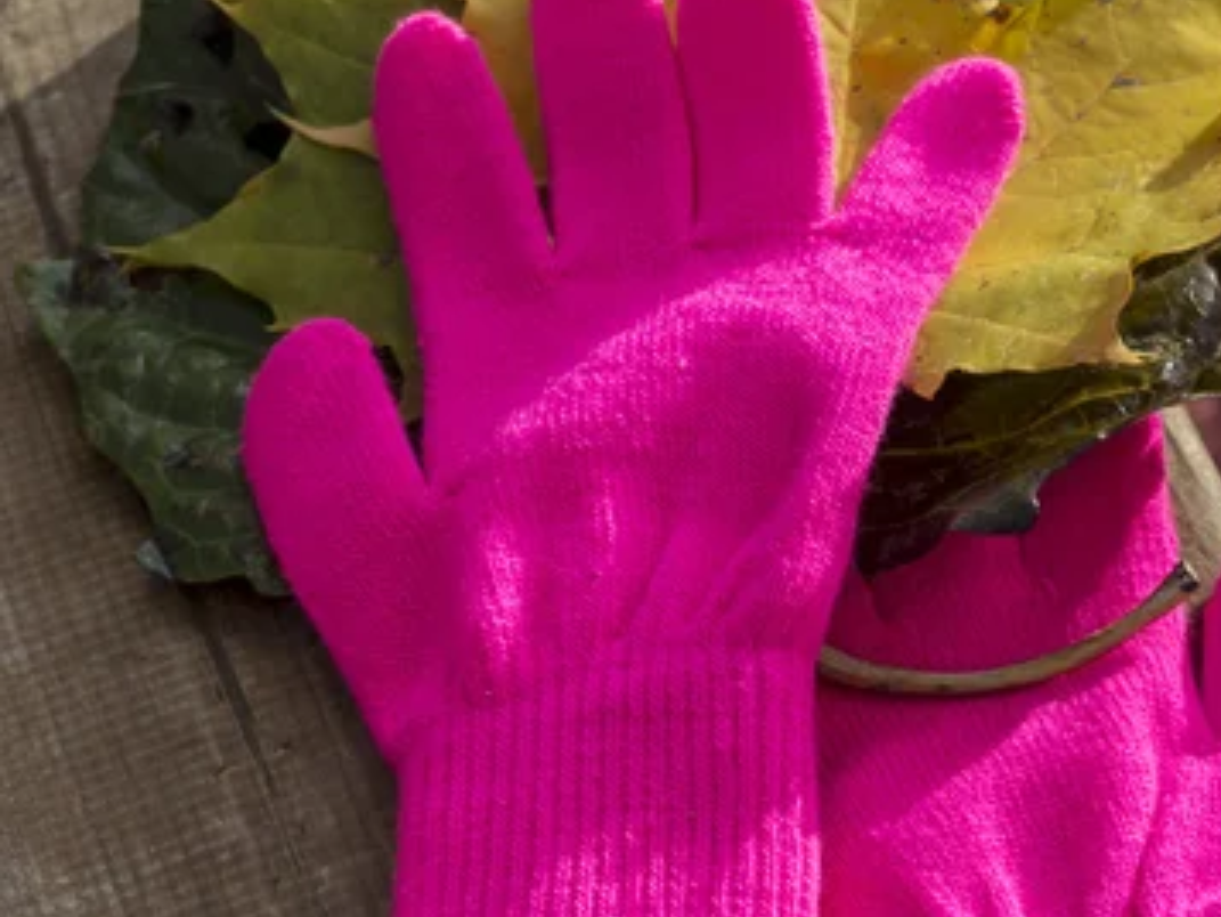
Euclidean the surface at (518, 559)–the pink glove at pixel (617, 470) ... 0.9 inches
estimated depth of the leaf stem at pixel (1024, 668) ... 29.0 inches
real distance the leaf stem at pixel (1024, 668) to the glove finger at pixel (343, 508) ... 5.0 inches
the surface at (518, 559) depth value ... 28.7 inches
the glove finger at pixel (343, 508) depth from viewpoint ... 29.1 inches
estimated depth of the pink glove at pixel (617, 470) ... 28.9 inches
